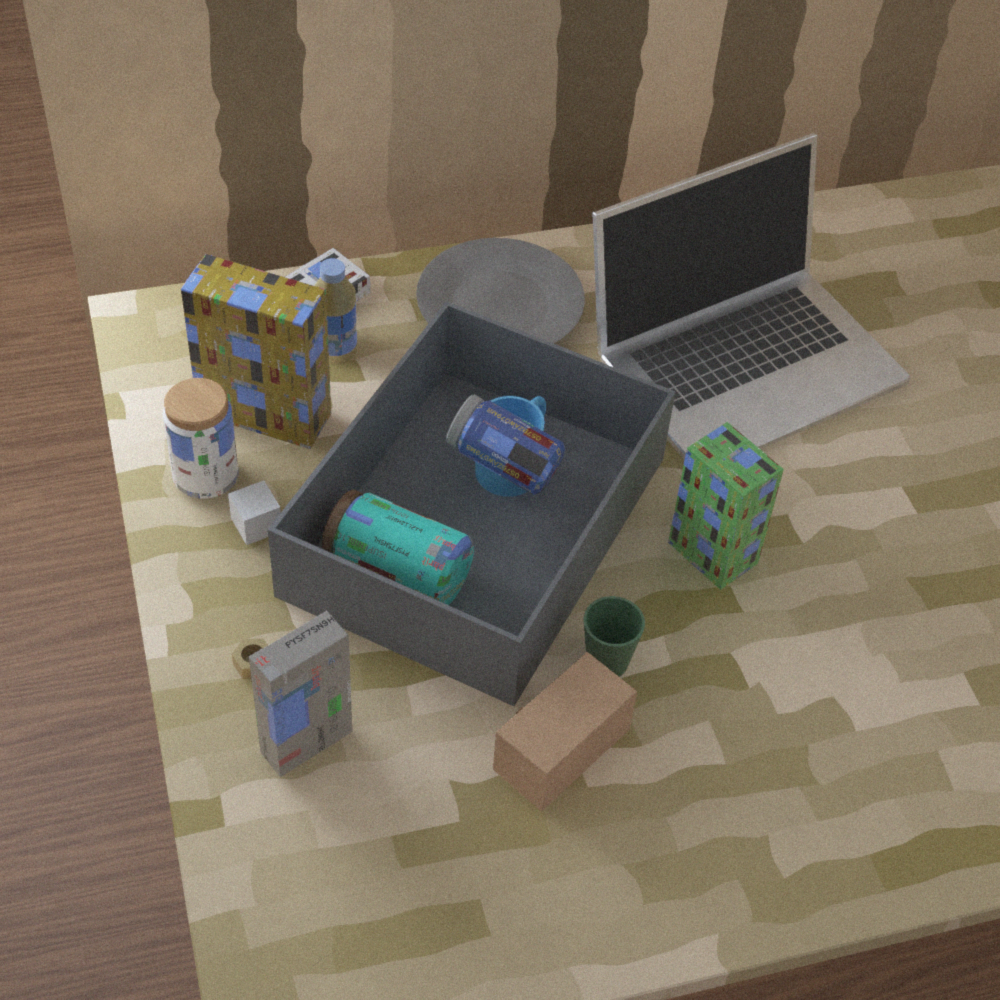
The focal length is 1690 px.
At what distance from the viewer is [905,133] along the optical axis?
8.114ft

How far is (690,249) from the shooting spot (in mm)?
2106

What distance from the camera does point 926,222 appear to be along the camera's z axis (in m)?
2.335

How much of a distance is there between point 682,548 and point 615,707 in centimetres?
28.1

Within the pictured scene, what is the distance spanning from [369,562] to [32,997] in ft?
2.809

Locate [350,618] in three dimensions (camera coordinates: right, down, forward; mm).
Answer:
(-163, 129, 1833)

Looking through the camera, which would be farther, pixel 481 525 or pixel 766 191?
pixel 766 191

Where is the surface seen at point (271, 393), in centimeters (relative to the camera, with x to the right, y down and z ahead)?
(-26.6, -12.4, 196.5)

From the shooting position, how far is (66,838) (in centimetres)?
238.2

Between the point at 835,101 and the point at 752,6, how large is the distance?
0.236m

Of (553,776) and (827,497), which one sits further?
(827,497)

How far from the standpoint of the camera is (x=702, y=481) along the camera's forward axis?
1.832 metres

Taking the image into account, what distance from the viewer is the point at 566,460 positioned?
2.022 m

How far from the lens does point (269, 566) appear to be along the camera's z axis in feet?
6.249

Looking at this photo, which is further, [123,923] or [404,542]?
[123,923]

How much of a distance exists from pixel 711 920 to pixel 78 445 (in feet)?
5.207

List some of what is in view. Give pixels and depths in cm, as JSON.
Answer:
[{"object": "box", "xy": [302, 693], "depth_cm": 165.0}]

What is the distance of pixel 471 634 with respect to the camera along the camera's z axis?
68.55 inches
